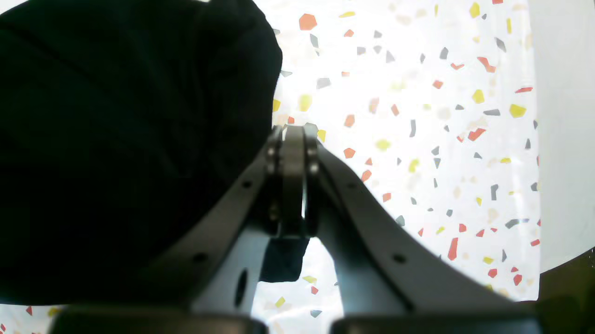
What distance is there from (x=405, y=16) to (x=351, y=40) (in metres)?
0.050

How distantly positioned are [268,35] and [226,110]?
0.198 ft

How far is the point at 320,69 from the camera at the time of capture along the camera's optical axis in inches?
7.58

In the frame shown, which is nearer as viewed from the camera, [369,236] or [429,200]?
[369,236]

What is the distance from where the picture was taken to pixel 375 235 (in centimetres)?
6.4

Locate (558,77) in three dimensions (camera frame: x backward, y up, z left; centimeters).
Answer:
(-23.3, 8.4, -24.4)

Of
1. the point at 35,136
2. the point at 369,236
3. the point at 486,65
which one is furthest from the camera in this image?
the point at 486,65

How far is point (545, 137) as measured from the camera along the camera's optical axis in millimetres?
235

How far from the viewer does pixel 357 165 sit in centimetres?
20.5

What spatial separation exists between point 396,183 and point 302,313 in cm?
13.1

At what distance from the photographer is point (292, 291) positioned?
202 mm

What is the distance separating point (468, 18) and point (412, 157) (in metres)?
0.126

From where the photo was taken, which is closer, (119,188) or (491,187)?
(119,188)

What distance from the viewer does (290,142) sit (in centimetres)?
10.0

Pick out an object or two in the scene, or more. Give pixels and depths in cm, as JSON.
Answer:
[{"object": "t-shirt", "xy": [115, 139], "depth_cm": 15.9}]

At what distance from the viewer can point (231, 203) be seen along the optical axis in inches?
3.04

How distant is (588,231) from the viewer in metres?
0.254

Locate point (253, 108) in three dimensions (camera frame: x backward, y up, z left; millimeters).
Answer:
(-170, 40, 30)
